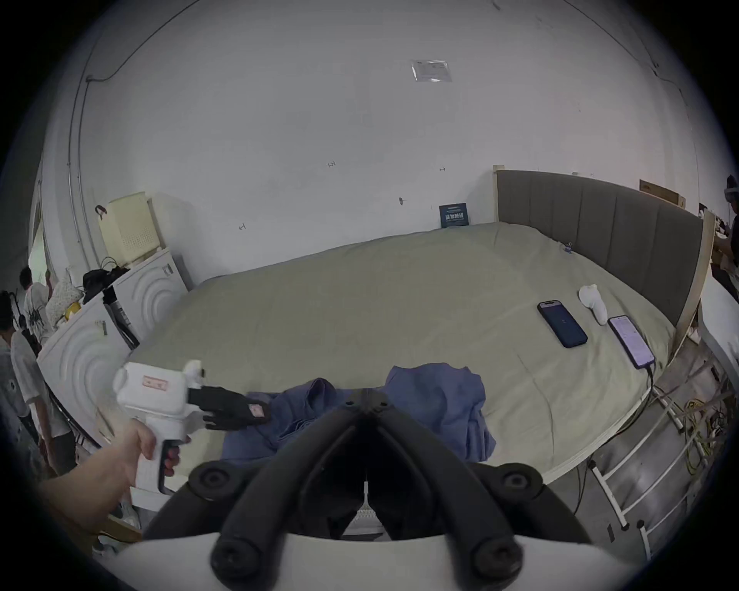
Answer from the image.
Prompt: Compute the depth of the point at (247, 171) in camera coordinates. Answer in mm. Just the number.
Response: 1007

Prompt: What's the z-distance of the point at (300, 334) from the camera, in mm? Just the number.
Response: 537

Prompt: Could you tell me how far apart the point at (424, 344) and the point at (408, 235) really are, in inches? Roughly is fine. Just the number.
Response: 33

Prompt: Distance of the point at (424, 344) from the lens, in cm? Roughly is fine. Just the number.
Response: 43

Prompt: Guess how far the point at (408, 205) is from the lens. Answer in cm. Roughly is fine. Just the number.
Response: 117

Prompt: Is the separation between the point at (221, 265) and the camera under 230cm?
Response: Yes

